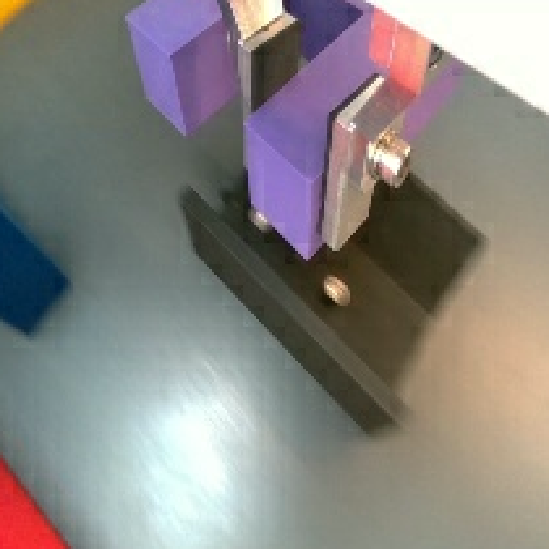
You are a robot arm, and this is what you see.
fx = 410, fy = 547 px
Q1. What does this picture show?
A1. It shows a robot gripper with a purple block between its fingers, over a black channel-shaped holder on a grey surface.

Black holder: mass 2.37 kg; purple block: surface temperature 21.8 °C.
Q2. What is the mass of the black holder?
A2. 2.37 kg

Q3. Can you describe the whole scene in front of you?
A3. A gripper with metal fingers is holding a purple block above a dark, channel-shaped holder with screws in its base, on a shiny grey surface. Another purple block-like piece is nearby at the top. Parts of blue, red and yellow objects show along the left side of the view.

Q4. How far is pixel (x=137, y=218) located from pixel (x=194, y=184) (centimetres)? Tell me briefly.
A4. Somewhere around 3.6 centimeters.

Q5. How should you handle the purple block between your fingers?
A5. Keep a steady grip and line it up with the black holder before lowering it slowly.

